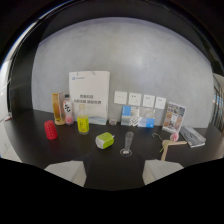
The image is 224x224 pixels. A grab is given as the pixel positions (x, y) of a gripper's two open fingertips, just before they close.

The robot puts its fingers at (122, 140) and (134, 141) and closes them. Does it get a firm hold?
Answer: Yes

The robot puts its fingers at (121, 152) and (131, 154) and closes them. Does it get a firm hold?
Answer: No

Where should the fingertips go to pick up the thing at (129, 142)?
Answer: [[122, 144], [132, 145]]

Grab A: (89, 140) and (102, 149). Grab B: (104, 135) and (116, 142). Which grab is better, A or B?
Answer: B

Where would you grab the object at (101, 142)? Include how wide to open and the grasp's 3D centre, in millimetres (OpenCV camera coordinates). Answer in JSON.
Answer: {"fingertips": [[93, 139], [106, 149]], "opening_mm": 89, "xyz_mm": [-56, 142, 369]}

